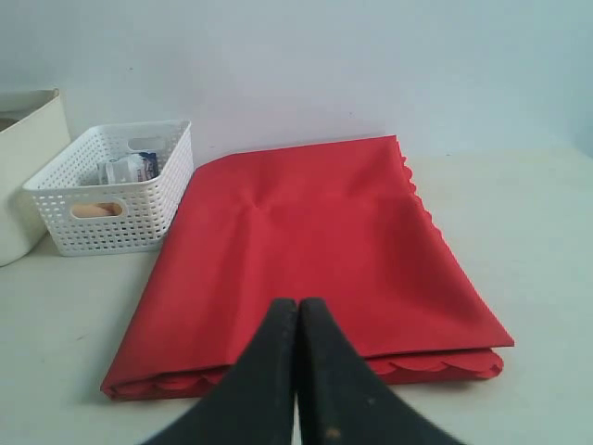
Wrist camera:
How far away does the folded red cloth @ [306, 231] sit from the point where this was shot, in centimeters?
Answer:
about 51.7 cm
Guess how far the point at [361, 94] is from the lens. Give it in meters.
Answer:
about 0.656 m
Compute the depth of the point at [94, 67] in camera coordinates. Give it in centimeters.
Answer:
about 63.2 cm
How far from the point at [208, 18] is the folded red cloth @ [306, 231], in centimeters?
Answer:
about 31.3 cm
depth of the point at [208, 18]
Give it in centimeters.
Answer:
about 60.0 cm
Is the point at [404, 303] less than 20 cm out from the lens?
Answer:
no
